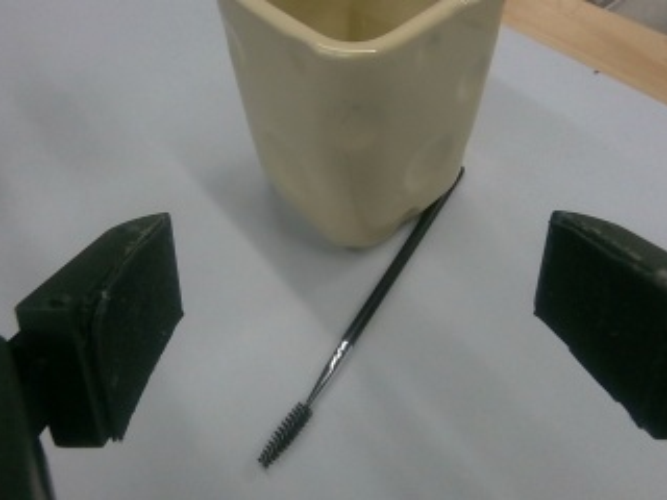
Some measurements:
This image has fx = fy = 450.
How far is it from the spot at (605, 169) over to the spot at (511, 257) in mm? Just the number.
79
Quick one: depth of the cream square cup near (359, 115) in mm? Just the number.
142
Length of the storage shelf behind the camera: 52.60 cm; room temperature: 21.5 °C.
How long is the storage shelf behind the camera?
The storage shelf is 52.60 cm long.
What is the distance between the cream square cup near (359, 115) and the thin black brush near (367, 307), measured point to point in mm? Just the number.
88
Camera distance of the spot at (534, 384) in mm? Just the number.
178
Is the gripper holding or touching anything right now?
No, its jaws are open and it isn't holding or touching anything.
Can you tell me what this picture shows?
A glossy cream cup and a thin black brush with a bristly spiral tip are on a pale surface, with two dark gripper jaws at the sides of the view.
